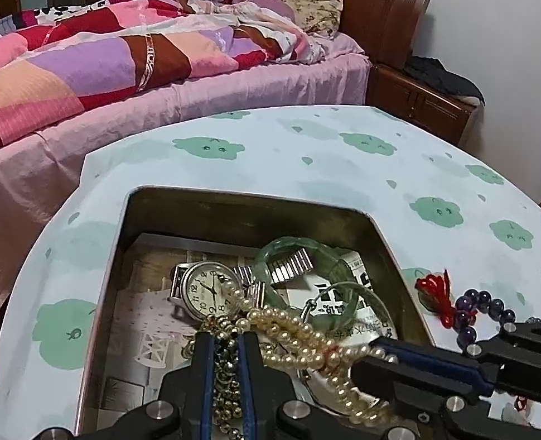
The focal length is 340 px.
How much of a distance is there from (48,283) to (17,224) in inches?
21.81

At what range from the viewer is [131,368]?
0.140 metres

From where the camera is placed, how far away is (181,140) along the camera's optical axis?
31.6 cm

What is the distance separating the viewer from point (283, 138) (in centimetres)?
35.5

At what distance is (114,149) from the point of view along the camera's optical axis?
30.2 centimetres

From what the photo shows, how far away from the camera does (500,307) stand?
0.722ft

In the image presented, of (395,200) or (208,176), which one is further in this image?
(395,200)

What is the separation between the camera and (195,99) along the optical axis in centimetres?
86.2

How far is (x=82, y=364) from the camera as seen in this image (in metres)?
0.136

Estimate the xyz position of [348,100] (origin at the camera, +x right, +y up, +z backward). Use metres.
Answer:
(0.369, 0.547, -1.490)

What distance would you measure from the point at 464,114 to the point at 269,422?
1605mm

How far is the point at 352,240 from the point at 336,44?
1560mm

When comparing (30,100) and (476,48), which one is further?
(476,48)

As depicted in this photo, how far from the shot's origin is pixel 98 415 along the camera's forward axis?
0.115m

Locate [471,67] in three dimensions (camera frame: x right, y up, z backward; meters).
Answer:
(1.098, 0.832, -1.487)

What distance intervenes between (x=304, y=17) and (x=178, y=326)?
1.729m

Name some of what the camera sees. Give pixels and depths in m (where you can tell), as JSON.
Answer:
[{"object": "thin clear bangle", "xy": [352, 309]}, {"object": "wristwatch", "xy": [211, 288], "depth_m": 0.176}, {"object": "pearl necklace", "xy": [290, 332]}, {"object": "green jade bangle", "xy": [296, 253]}, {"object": "purple bead bracelet", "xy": [481, 307]}, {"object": "bed", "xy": [106, 81], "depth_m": 0.700}]

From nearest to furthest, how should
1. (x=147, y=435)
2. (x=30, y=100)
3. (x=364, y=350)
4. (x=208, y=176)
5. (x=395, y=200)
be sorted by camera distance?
(x=147, y=435) → (x=364, y=350) → (x=208, y=176) → (x=395, y=200) → (x=30, y=100)
